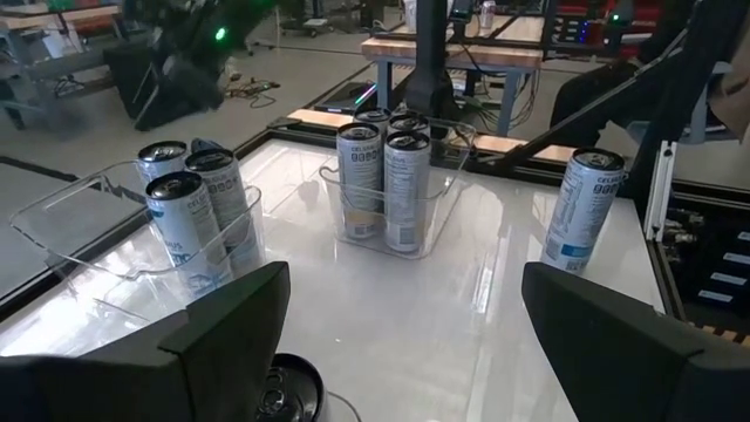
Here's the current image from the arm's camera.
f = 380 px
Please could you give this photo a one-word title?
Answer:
Sorting
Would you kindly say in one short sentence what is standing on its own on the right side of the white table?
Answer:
It is a tall, slim Celsius drink can.
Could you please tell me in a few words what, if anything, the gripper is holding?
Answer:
Nothing; its jaws are open.
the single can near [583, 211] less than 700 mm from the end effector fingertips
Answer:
Yes.
